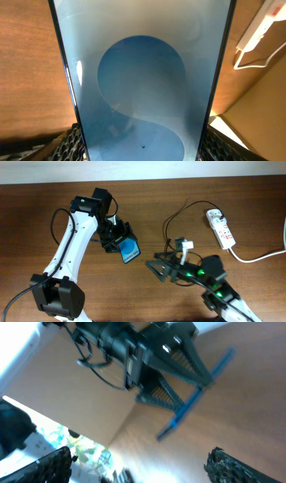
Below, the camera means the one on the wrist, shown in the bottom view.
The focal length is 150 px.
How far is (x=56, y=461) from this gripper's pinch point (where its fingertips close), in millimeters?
49

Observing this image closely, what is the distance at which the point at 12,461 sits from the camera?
248 mm

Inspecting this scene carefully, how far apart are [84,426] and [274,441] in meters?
0.830

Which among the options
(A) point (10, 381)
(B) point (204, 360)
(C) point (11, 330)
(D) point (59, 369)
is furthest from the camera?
(D) point (59, 369)

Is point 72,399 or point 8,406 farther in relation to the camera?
point 72,399

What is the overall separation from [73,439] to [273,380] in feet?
8.746

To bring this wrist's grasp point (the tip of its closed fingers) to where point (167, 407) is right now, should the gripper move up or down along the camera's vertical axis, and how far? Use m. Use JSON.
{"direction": "up", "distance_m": 0.027}

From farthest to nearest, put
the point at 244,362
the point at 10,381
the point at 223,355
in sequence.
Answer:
1. the point at 223,355
2. the point at 244,362
3. the point at 10,381

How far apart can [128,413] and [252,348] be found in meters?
0.696

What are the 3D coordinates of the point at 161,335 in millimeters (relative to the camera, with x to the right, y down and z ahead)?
(21, -71, 153)

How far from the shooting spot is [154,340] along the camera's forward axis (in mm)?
149

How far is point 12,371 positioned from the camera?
21.2cm

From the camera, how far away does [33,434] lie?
27.8cm

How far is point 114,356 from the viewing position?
0.204 meters

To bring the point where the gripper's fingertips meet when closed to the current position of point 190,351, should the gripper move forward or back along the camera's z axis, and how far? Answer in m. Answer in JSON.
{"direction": "forward", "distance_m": 0.069}

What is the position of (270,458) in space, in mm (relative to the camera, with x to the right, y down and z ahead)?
(223, 98, 250)

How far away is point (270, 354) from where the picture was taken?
1.180 ft

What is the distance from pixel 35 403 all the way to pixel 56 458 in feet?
2.768

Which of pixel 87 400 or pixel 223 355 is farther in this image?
pixel 87 400

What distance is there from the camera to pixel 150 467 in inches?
19.11

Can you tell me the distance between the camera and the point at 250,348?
42.1 cm

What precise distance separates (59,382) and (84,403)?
6.72 inches

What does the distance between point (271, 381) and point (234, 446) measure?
0.169 metres

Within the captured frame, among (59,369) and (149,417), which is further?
(59,369)

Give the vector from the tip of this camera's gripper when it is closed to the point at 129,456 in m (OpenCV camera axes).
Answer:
(-0.054, 0.204, 0.538)

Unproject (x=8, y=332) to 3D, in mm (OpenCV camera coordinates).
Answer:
(-173, -91, 188)

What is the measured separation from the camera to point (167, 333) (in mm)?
157
